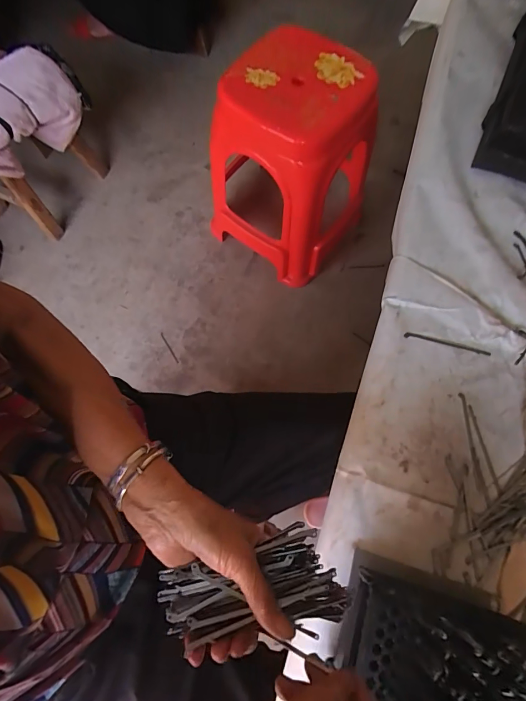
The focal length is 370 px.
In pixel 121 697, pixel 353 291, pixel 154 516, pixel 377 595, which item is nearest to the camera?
pixel 154 516

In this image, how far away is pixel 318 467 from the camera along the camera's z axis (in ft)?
1.64

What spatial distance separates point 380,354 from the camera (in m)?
0.46

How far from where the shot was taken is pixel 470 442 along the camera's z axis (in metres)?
0.43

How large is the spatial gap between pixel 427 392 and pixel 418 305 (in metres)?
0.12

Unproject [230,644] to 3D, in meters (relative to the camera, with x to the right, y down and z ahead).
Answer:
(-0.024, 0.217, 0.272)

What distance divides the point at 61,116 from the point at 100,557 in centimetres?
115.8

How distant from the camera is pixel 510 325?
472 mm

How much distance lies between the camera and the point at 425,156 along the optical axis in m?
0.55

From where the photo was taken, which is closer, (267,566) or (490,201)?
(267,566)

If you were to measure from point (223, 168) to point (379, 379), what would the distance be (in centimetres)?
76.8

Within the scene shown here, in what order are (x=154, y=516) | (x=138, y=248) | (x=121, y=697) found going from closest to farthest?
(x=154, y=516) < (x=121, y=697) < (x=138, y=248)

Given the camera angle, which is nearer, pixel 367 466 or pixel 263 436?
pixel 367 466

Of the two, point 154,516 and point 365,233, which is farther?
point 365,233

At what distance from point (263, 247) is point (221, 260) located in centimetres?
18.4

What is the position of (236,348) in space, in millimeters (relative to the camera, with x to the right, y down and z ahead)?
(-78, -7, 1085)

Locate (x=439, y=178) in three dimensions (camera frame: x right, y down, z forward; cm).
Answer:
(25.2, -24.7, 52.8)

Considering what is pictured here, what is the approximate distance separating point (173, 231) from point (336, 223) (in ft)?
1.79

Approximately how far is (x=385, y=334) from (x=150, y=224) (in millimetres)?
1016

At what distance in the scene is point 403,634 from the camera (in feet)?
1.00

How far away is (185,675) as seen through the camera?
1.262ft

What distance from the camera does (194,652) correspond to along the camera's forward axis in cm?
27.1

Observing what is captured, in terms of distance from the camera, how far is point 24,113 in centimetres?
96.3
